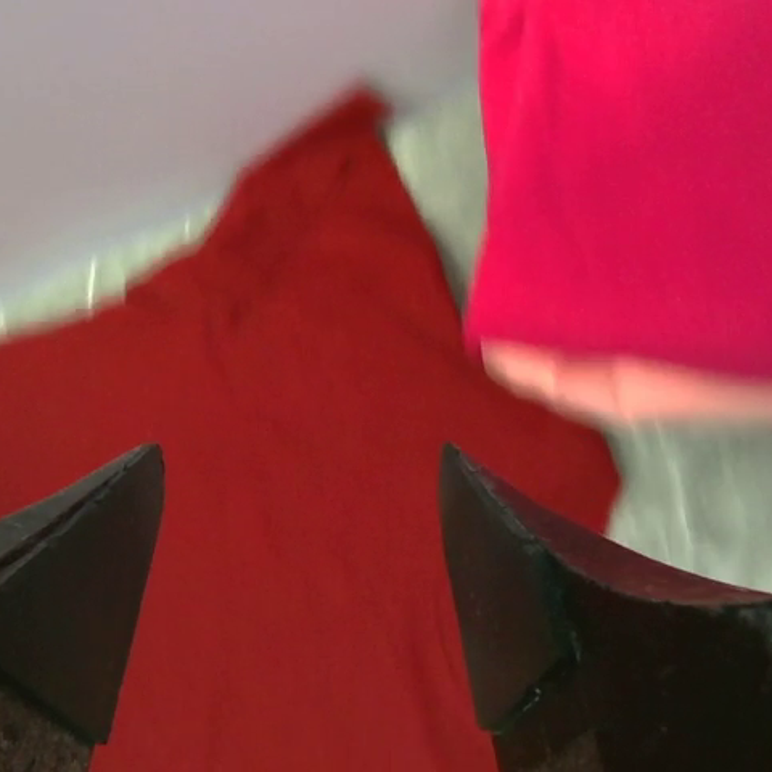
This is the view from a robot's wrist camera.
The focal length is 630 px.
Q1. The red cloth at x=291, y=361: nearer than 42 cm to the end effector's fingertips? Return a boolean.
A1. true

